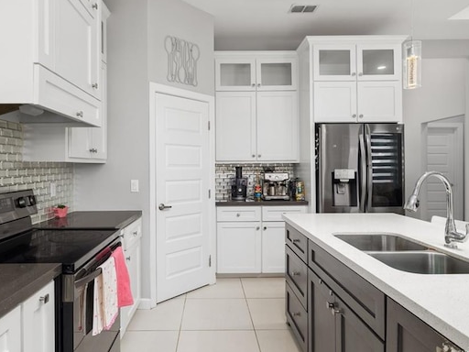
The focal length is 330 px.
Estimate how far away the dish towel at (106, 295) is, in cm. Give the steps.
Endpoints: (110, 256), (107, 330)
Actual span ≈ 37.4 cm
Span in pixels = √((110 - 107)² + (330 - 256)²) = 74 px
Depth = focal length · actual span / span in pixels = 330 · 37.4 / 74 = 166.8 cm
